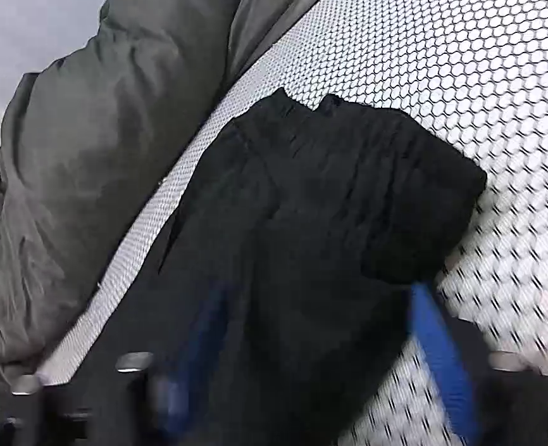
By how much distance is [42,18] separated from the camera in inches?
61.10

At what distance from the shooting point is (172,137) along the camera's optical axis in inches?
22.08

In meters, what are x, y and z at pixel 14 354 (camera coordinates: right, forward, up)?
(-0.627, 0.747, -0.328)

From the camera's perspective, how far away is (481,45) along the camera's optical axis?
19.1 centimetres

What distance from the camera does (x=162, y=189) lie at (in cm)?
56.9

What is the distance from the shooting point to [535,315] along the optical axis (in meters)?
0.123

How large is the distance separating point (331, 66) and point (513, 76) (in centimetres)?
19.5

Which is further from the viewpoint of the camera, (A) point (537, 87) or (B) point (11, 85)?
(B) point (11, 85)

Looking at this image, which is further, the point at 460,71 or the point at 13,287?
the point at 13,287

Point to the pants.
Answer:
(332, 210)

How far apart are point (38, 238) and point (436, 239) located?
0.666m

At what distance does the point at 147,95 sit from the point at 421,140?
1.529 ft

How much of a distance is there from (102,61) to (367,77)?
1.476 feet

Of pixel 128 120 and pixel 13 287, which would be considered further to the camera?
pixel 13 287

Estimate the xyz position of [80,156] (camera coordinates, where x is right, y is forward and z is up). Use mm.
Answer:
(-298, 536, 94)

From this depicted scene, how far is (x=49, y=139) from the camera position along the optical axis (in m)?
0.553

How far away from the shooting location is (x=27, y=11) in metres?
1.505

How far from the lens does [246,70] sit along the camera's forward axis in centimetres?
54.8
